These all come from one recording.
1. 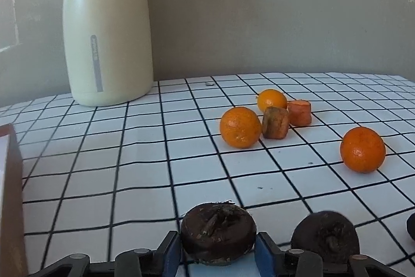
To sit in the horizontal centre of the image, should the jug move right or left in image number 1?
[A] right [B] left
A
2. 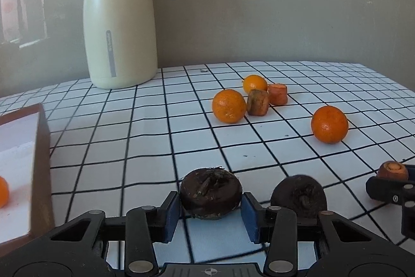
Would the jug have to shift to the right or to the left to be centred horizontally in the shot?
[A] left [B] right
B
